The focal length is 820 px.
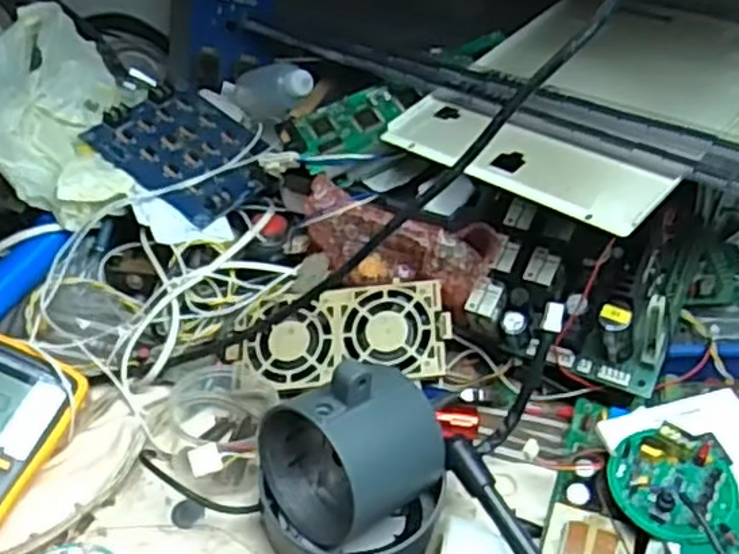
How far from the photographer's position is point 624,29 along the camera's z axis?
22.98 inches

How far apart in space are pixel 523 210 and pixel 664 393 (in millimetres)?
155

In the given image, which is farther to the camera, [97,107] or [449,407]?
[97,107]

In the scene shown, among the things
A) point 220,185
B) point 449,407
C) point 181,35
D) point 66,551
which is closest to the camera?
point 66,551

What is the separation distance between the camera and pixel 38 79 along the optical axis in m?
0.605

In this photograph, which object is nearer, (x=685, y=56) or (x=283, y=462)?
(x=283, y=462)

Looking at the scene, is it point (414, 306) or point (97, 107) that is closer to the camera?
point (414, 306)

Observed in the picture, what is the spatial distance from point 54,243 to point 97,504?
0.198 m

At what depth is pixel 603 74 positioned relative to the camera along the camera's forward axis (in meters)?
0.563

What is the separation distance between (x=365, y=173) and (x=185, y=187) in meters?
0.131

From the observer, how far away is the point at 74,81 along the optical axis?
2.067ft

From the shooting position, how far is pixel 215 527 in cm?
48.9

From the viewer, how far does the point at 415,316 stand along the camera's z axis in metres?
0.533

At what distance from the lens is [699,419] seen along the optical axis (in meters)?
0.493

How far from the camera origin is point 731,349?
556 mm

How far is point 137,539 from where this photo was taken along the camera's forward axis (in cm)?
48.2

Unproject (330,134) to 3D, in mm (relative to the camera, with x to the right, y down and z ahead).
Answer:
(-27, -99, 571)

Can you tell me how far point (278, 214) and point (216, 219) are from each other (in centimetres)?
4.5

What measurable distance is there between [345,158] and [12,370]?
0.247m

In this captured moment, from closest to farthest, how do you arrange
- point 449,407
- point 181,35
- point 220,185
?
point 449,407 < point 220,185 < point 181,35

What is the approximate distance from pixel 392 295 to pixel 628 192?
0.168m

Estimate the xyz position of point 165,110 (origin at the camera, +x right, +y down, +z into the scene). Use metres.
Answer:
(-0.159, -0.130, 0.647)

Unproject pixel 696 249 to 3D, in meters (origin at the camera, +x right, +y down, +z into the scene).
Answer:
(0.220, -0.019, 0.550)
